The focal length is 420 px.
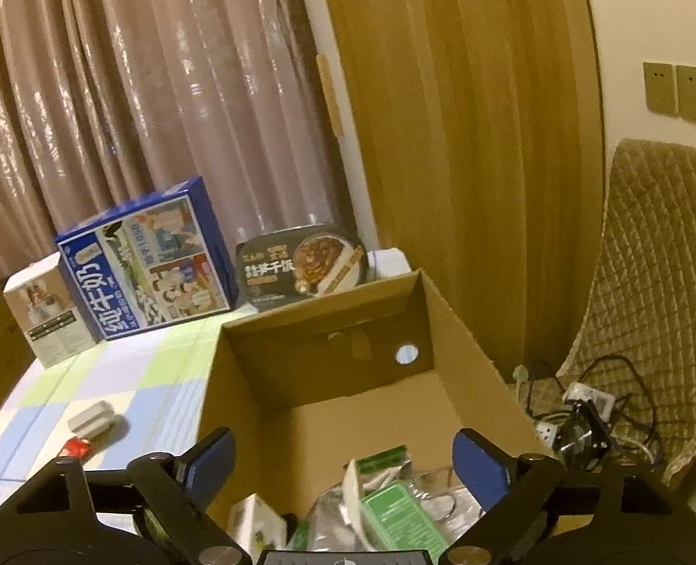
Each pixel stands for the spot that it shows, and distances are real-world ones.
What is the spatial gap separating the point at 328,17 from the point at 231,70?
0.871 m

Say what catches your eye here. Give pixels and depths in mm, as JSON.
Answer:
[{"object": "quilted chair", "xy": [686, 304], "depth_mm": 494}, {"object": "green carton", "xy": [400, 519], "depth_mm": 222}, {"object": "box", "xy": [232, 395], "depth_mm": 385}]

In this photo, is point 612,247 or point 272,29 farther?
point 272,29

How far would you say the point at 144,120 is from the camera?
54.13 inches

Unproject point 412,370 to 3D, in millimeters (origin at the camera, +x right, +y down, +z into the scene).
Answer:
(74, 100, 473)

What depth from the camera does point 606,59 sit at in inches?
24.70

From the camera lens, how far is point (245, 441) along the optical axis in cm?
37.4

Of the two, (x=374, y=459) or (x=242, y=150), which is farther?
(x=242, y=150)

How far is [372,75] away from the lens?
66.0 cm

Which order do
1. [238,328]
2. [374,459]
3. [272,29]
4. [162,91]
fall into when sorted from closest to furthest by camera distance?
[374,459]
[238,328]
[272,29]
[162,91]

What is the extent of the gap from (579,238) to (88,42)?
66.53 inches

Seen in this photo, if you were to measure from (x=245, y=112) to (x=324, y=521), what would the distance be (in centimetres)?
144.7

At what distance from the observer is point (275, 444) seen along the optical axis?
1.396 feet

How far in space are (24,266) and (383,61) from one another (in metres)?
1.853

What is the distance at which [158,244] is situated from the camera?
0.645 m

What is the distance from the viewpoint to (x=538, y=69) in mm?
665

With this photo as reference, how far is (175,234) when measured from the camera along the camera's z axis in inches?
25.24

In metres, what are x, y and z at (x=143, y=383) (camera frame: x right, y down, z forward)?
(-0.312, 0.147, 0.581)
